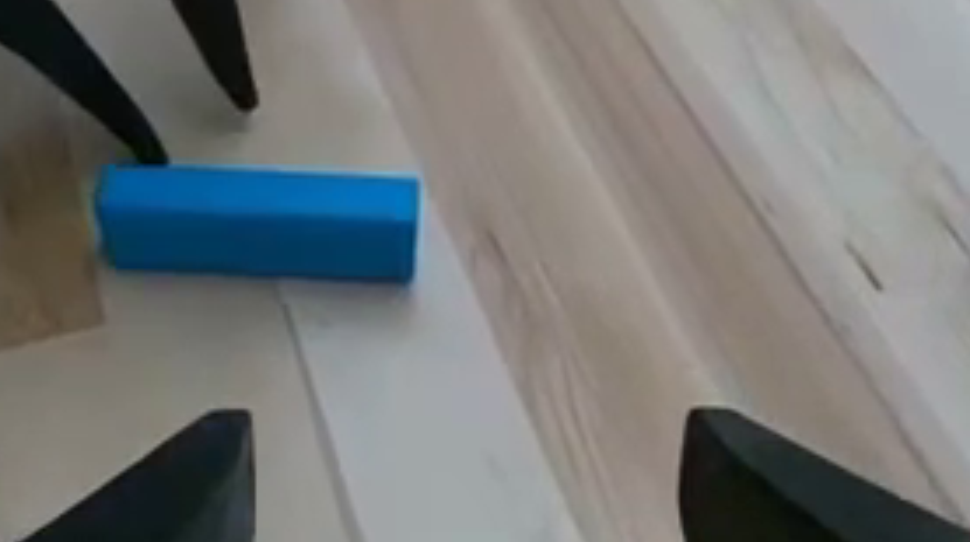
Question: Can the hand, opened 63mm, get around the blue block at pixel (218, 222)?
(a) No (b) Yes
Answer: (b)

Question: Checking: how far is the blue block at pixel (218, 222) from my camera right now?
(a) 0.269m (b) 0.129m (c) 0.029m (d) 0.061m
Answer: (a)

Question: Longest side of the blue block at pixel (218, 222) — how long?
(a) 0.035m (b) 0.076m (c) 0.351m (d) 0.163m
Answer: (b)

